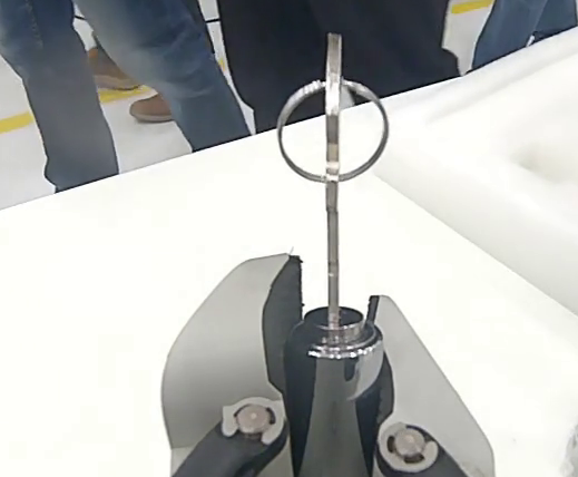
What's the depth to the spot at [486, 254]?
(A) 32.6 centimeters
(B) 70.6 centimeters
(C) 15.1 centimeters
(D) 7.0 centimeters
A
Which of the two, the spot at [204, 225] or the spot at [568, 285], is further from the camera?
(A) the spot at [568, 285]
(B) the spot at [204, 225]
B
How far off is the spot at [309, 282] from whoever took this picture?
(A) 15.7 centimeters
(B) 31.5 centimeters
B
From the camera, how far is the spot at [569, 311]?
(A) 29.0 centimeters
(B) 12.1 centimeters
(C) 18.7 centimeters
A
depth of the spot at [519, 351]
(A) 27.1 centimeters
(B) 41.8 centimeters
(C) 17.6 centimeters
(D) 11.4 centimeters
A
